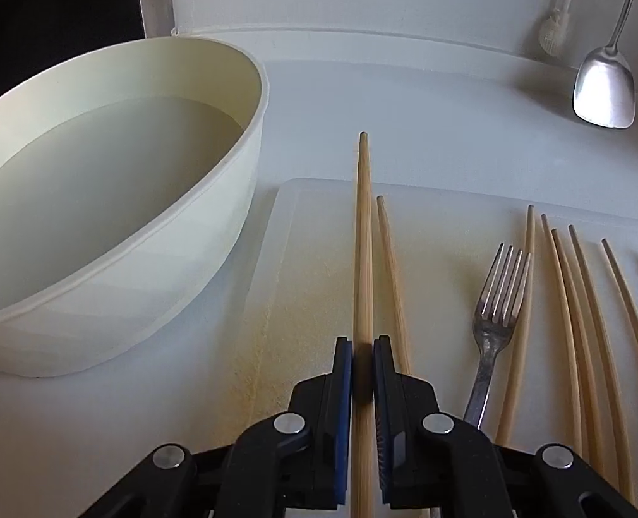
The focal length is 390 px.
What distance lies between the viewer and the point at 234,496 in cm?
5.6

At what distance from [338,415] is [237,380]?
0.311ft

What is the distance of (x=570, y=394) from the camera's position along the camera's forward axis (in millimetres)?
147

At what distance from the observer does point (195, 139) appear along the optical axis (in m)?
0.263

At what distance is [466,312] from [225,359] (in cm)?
12.2

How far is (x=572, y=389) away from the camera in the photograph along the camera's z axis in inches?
5.79

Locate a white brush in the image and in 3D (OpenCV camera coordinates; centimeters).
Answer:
(563, 5), at (28.1, -30.4, 31.6)

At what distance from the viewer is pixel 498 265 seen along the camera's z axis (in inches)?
7.40

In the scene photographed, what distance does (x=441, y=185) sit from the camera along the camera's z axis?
26.2 cm

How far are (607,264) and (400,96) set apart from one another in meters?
0.252

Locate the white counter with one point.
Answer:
(425, 94)

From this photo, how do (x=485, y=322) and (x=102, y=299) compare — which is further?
(x=485, y=322)

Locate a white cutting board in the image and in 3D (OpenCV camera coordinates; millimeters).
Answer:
(298,232), at (-12, -15, 222)

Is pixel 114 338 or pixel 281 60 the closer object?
pixel 114 338

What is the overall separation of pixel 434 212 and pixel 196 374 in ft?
0.547

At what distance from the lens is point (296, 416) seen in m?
0.080

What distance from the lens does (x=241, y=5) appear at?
0.376 metres

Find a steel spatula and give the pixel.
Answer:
[604, 87]

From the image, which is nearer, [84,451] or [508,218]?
[84,451]

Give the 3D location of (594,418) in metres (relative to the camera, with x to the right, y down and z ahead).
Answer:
(0.126, 0.077, 0.136)

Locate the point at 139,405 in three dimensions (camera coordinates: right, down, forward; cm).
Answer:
(-8.7, 6.9, 16.1)
